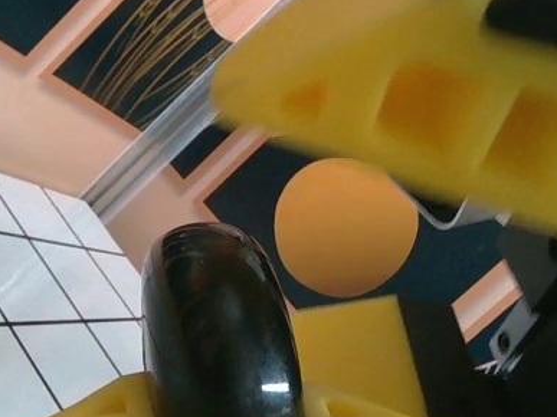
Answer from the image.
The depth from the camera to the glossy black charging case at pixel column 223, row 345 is 6.9 centimeters.
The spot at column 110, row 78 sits 63.9 centimeters from the camera.
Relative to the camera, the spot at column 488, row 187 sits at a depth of 6.9 centimeters.
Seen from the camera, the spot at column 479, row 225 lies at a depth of 69.5 centimeters.
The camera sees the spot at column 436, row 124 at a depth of 7.2 centimeters.
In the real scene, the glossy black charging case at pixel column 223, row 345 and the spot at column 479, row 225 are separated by 67.1 centimeters, point to point.
